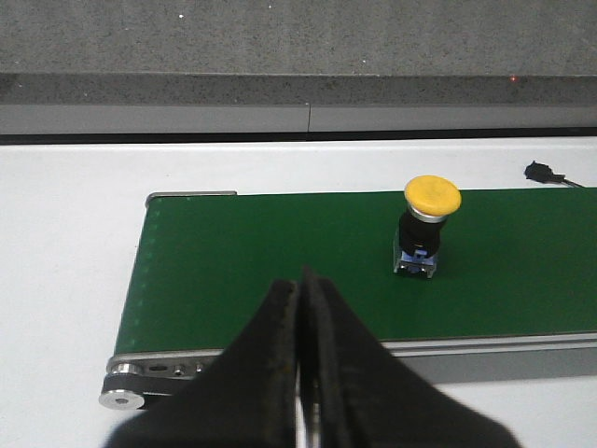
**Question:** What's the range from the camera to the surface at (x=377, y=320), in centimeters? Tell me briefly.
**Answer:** The depth of the surface at (x=377, y=320) is 32.5 centimeters.

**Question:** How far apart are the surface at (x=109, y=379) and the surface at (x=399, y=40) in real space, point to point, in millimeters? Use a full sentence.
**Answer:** The actual distance between the surface at (x=109, y=379) and the surface at (x=399, y=40) is close to 498 millimeters.

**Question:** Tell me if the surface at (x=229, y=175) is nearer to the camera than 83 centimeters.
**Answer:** yes

